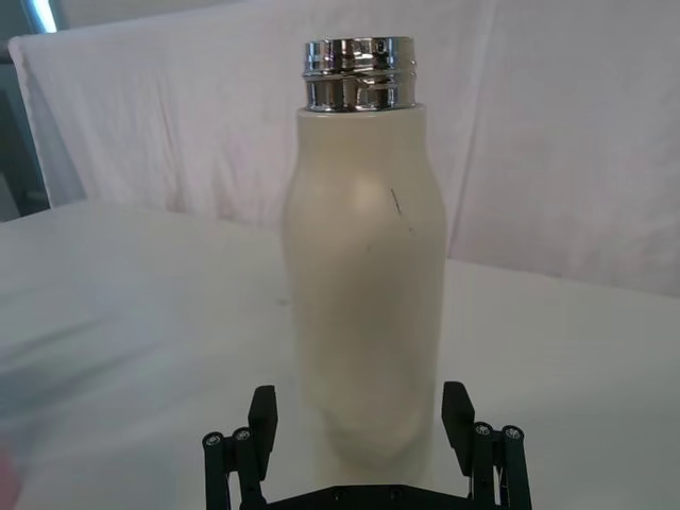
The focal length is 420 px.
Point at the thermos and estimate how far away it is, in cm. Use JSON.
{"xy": [363, 276], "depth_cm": 15.0}
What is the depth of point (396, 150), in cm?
14.3
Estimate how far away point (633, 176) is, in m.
0.40
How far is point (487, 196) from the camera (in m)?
0.48
